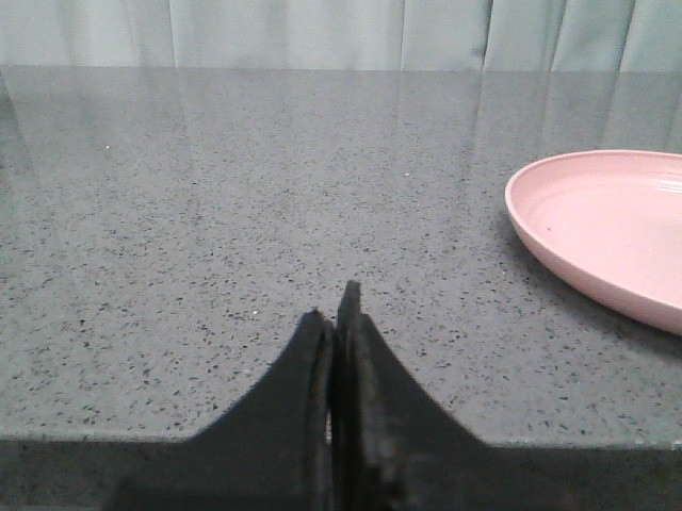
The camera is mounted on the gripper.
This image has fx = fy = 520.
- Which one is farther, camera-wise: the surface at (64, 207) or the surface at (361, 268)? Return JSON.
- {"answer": "surface at (64, 207)"}
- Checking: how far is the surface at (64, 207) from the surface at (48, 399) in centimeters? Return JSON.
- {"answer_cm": 18.2}
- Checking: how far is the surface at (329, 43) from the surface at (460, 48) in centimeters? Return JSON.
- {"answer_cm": 18.3}
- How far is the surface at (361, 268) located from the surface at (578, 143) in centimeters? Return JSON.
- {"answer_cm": 28.4}
